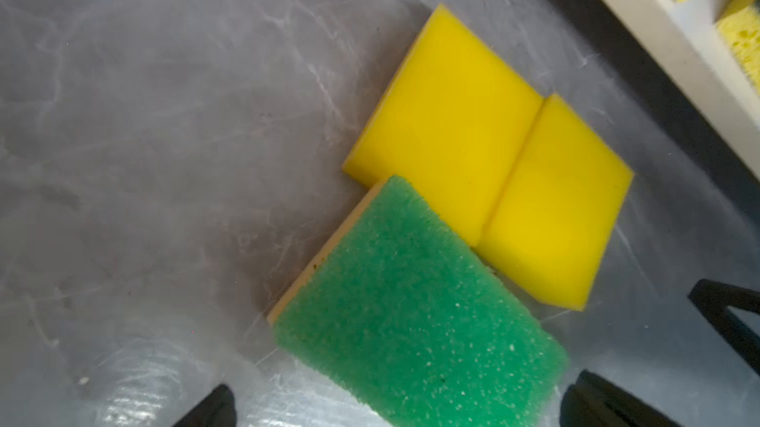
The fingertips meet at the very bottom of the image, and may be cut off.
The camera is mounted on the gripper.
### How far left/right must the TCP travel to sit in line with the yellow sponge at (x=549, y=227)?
Right 7.8 centimetres

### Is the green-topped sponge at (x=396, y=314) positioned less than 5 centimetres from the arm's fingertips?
Yep

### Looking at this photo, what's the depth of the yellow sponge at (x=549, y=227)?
17.1 centimetres

